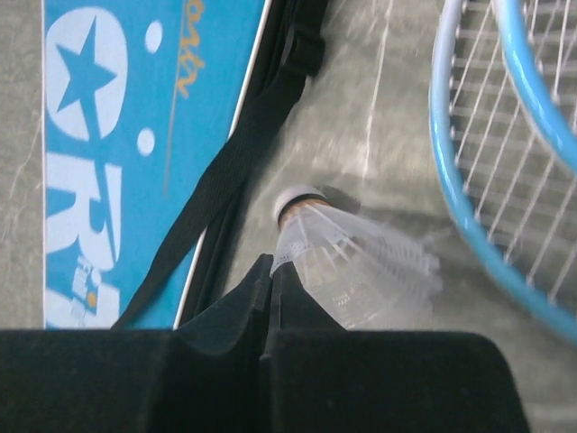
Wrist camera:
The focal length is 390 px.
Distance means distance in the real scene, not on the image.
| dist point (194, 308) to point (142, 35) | 16.9 cm |
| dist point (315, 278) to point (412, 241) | 5.0 cm |
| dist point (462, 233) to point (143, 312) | 20.5 cm |
